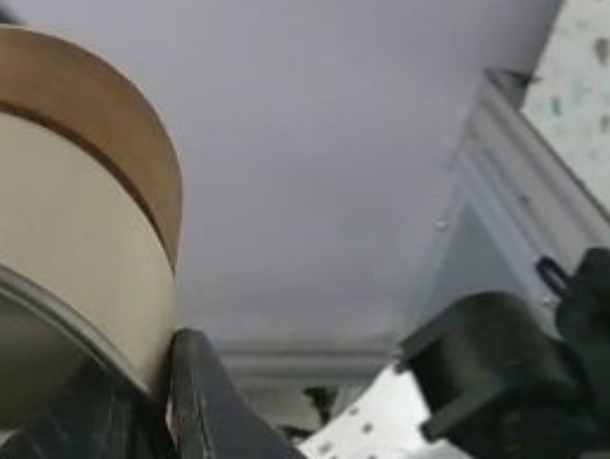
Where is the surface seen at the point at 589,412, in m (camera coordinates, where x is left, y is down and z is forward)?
(-0.147, 0.096, 0.513)

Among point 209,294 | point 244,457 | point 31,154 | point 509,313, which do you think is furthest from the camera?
point 209,294

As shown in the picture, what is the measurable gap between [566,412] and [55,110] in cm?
40.9

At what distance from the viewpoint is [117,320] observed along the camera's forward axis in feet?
0.383

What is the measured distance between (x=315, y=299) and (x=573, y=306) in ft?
0.947

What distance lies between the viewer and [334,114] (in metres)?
0.753

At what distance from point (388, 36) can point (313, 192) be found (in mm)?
149

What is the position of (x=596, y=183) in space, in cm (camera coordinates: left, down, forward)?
(-18.9, -3.0, 64.4)

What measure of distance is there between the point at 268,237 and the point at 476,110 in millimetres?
202

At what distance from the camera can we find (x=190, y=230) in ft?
2.593

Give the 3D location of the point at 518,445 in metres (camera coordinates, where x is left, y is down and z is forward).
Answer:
(-0.110, 0.113, 0.507)

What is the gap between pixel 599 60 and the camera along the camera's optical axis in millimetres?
644

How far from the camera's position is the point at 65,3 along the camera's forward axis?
0.636 meters

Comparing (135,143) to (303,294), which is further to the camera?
(303,294)

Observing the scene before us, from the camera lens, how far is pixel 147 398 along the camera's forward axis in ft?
0.366

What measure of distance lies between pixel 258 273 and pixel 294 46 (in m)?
0.224

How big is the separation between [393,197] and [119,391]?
0.722m

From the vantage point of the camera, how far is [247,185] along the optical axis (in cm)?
77.6

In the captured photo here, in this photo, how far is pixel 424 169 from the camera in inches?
31.93

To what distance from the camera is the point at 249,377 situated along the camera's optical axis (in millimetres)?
871

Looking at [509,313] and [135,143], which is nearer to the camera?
[135,143]

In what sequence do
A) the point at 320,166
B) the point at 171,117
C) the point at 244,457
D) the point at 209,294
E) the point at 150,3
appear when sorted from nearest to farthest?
the point at 244,457
the point at 150,3
the point at 171,117
the point at 320,166
the point at 209,294

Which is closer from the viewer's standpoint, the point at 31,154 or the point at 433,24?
the point at 31,154
